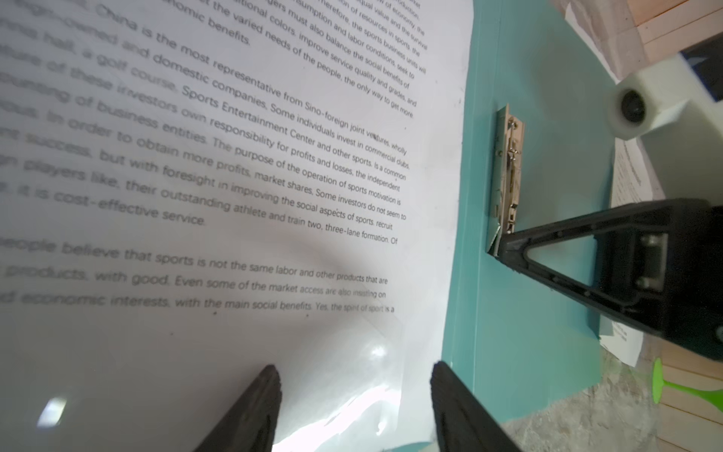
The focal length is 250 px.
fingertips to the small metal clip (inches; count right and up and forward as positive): (+4.4, +2.7, +5.0)
